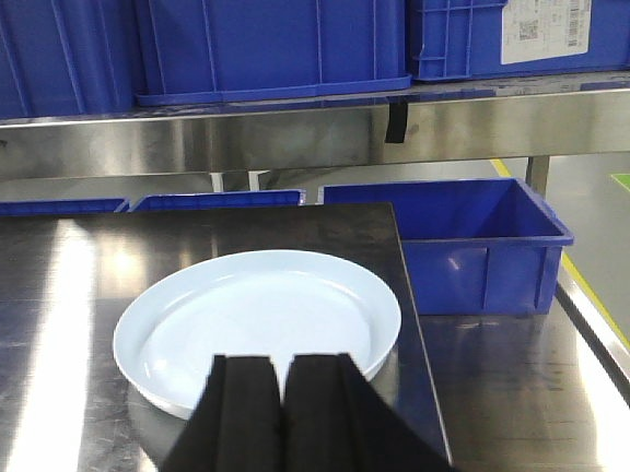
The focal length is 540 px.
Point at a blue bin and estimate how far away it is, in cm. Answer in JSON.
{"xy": [458, 35], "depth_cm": 68.2}
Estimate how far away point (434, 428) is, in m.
0.28
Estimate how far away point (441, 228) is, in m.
1.24
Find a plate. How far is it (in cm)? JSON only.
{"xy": [278, 305], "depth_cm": 39.7}
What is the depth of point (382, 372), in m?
0.33
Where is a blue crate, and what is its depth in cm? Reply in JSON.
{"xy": [482, 240], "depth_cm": 103.6}
